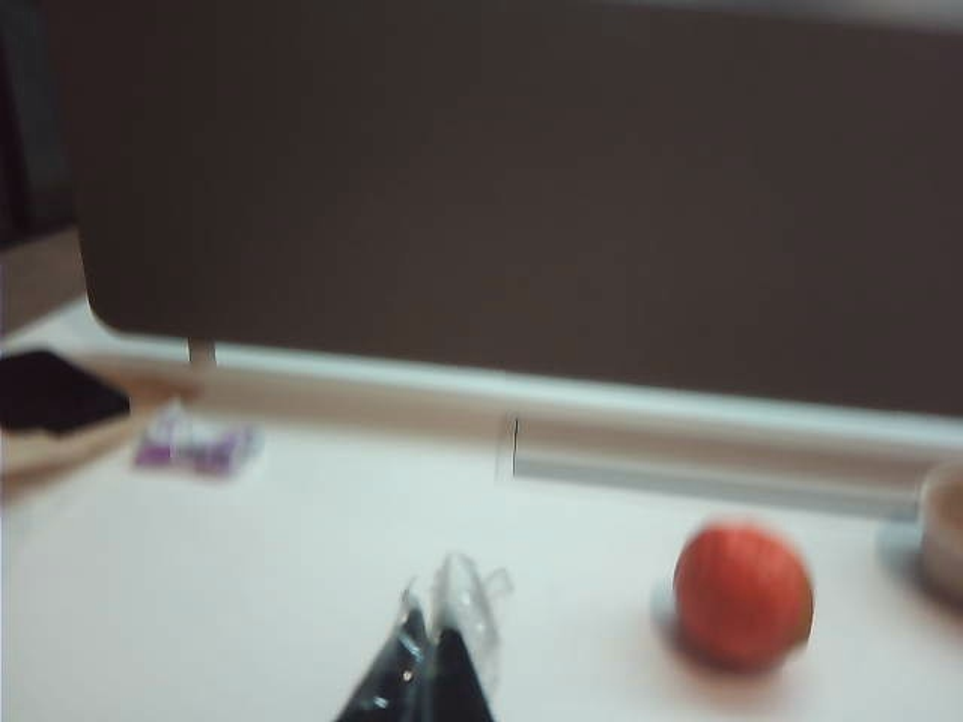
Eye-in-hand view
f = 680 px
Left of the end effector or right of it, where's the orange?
right
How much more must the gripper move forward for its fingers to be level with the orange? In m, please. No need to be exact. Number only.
0.19
